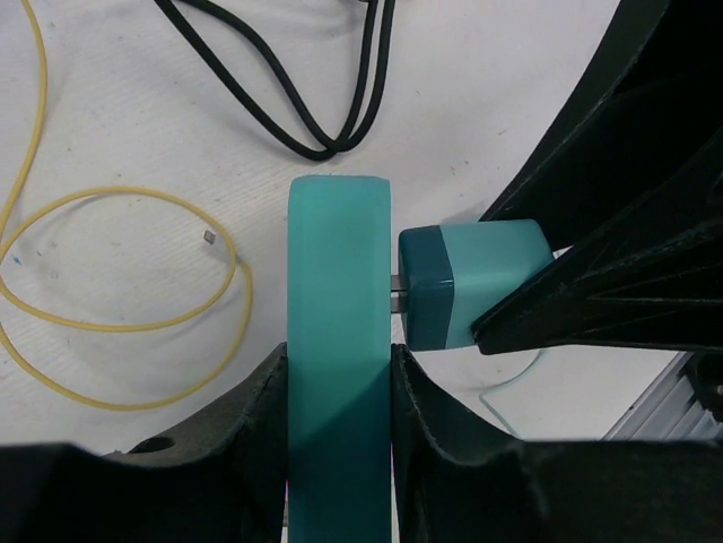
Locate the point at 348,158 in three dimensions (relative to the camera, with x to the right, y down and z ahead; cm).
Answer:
(-1.4, -8.2, 31.3)

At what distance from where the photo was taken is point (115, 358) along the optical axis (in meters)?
0.248

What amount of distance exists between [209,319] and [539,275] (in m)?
0.207

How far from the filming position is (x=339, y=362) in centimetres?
12.0

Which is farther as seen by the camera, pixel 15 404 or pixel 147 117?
pixel 147 117

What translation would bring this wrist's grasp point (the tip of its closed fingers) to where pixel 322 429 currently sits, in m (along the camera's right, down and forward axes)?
(-0.004, 0.017, -0.029)

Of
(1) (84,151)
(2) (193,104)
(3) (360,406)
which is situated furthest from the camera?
(2) (193,104)

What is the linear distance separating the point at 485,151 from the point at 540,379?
0.635 ft

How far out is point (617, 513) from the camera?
3.1 cm

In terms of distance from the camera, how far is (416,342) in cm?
14.6

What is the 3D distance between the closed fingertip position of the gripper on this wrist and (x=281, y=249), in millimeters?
155

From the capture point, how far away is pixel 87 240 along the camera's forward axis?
247mm

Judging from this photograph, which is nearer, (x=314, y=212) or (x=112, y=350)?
(x=314, y=212)

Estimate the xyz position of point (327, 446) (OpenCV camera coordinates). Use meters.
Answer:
(-0.011, 0.046, 0.119)

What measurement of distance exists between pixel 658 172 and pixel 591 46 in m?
0.387

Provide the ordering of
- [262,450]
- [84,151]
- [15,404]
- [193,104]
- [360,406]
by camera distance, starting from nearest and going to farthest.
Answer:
1. [262,450]
2. [360,406]
3. [15,404]
4. [84,151]
5. [193,104]

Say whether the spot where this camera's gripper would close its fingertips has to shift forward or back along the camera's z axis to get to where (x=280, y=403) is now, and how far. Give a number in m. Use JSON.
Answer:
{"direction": "back", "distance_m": 0.036}

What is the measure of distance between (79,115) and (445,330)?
24.6 cm

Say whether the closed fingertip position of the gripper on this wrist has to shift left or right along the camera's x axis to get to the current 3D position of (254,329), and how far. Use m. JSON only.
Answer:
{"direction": "left", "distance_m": 0.064}

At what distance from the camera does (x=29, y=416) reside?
23.1cm

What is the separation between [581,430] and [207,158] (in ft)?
1.198

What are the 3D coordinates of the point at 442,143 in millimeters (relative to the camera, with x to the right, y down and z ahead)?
(57, -103, 344)

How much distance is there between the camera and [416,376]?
110 mm

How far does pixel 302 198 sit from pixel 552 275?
0.239 feet

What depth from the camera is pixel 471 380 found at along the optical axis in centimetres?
33.7

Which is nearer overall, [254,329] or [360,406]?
[360,406]

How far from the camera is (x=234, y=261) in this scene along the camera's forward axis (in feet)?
0.905
